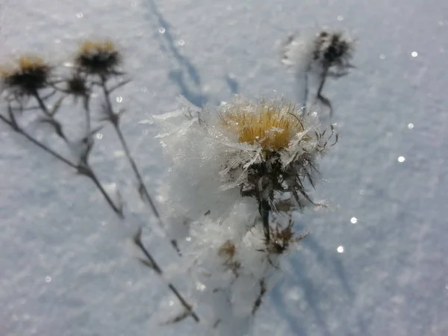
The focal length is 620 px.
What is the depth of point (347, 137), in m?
0.299
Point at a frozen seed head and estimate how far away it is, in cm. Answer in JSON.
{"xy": [264, 123], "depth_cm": 16.1}
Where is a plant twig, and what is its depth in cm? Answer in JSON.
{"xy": [128, 155], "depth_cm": 24.1}
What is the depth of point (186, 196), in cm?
17.0
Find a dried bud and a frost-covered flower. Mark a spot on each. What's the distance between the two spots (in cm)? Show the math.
Dried bud: at (98, 57), depth ~ 22.1 cm
Frost-covered flower: at (242, 157), depth ~ 15.5 cm
Gap across the image ~ 6.2 cm
Depth gap = 22.1 - 15.5 = 6.6 cm
Total distance = sqrt(gap across the image**2 + depth gap**2) = sqrt(6.2**2 + 6.6**2) = 9.1 cm
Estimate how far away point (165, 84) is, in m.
0.319
